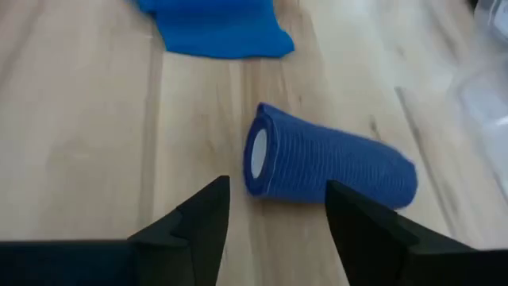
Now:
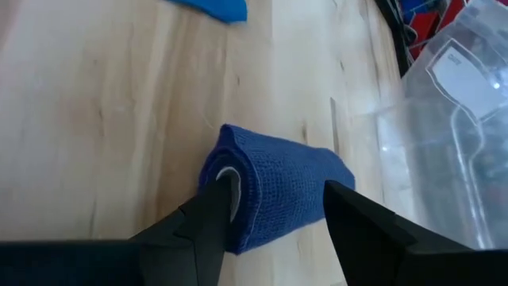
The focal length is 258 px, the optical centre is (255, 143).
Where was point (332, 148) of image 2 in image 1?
[410, 134]
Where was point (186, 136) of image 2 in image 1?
hidden
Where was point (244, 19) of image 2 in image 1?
[293, 49]
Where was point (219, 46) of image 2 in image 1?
[278, 77]
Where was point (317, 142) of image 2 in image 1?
[389, 132]
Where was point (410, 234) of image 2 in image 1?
on the gripper
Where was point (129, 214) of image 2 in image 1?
[243, 211]
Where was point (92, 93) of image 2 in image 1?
[204, 136]
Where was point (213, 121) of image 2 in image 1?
hidden
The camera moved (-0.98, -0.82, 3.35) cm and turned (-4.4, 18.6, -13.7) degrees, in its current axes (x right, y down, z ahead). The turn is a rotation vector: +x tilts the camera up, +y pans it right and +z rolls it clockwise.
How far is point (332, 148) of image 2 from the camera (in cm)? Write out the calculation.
Same point in image 1: (410, 134)
Lens distortion: small
With the camera's turn undone = (410, 134) rotated by (4.4, -18.6, 13.7) degrees = (313, 140)
Parallax in x = 313 - 332 = -19 px
Pixels from centre = 313 - 255 = 58 px
Depth = (focal length · move right - pixels from centre · move ahead) / parallax = (258 · (-0.98) - 58 · 3.35) / (-19) = (-252.84 - 194.3) / (-19) = -447.14 / (-19) = 23.5 cm
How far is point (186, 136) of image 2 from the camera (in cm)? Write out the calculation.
Same point in image 1: hidden, so can't triangulate
Depth by eye ≈ 12.1 cm
